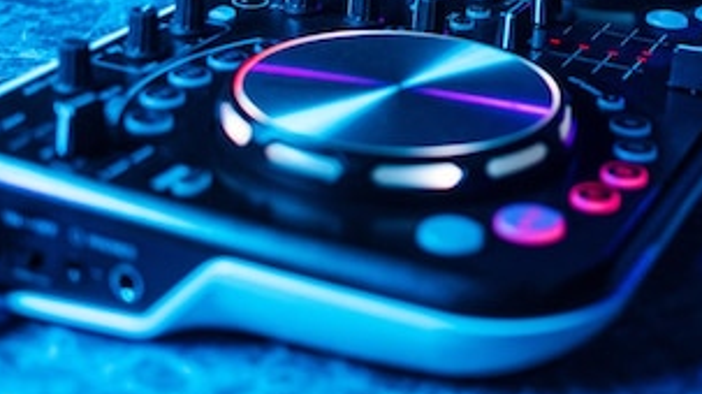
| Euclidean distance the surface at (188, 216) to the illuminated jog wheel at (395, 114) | 8.5 centimetres |
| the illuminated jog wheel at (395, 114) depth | 77.3 centimetres |
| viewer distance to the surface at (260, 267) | 72.6 centimetres |
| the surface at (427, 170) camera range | 74.7 centimetres |
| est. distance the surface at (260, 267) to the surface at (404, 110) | 8.3 centimetres |
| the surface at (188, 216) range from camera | 72.9 centimetres |
